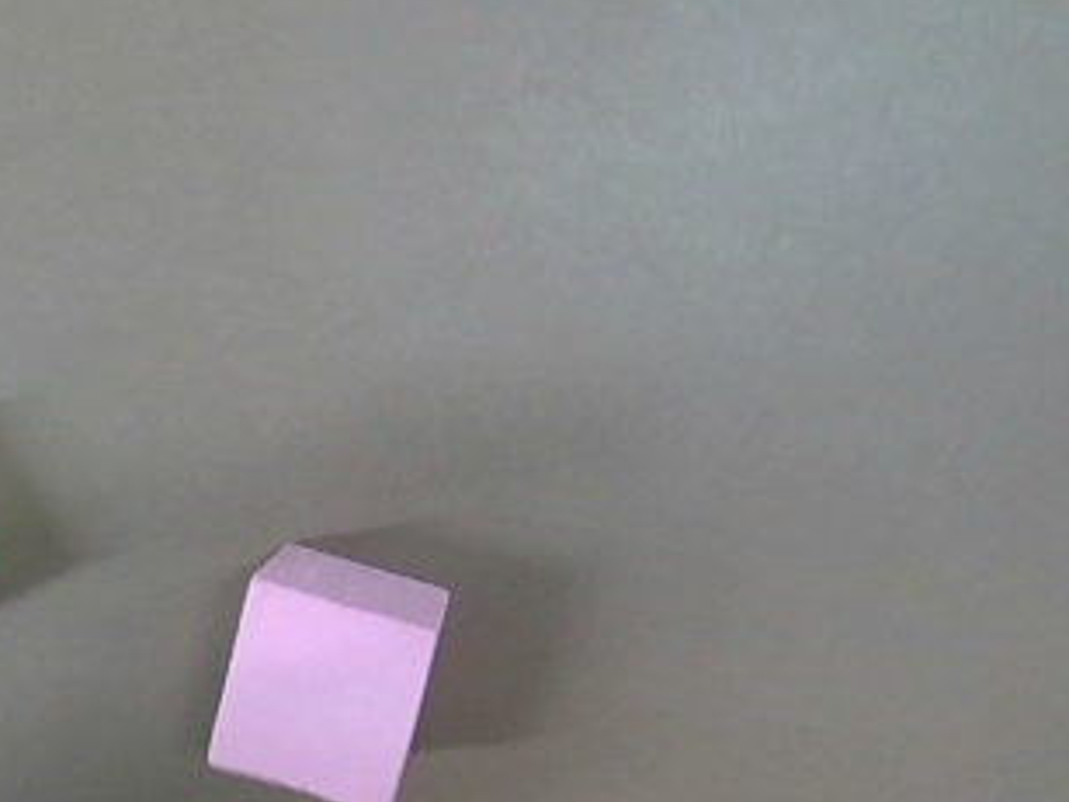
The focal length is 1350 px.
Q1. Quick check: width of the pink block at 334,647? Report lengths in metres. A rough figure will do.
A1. 0.06

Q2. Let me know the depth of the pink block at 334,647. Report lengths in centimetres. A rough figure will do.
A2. 41

